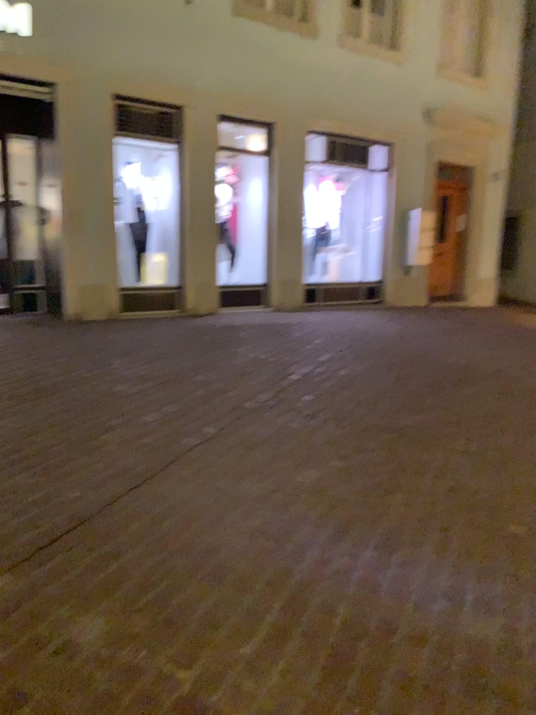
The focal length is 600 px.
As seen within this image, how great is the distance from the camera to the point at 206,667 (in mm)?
1832

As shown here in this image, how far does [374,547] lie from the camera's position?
8.72 ft

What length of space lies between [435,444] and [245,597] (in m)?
2.15

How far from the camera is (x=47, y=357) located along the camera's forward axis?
474cm

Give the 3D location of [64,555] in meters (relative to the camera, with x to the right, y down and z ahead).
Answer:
(-0.79, 0.80, 2.31)

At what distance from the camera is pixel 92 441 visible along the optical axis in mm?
3361

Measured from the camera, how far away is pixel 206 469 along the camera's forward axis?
126 inches

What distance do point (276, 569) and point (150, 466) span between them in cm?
102

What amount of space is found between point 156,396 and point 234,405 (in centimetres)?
55

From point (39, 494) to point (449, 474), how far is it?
224cm

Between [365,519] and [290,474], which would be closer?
[365,519]

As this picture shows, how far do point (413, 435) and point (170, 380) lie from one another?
185 cm

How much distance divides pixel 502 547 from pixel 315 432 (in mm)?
1454

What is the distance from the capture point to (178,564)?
2.36 metres

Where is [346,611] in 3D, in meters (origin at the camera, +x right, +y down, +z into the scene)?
(0.29, 0.96, 2.18)

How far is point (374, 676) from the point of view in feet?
6.23

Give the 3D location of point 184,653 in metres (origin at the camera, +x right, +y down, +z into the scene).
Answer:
(-0.26, 0.96, 1.88)

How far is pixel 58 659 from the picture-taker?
1791mm

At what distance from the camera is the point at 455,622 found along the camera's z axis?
2217 millimetres
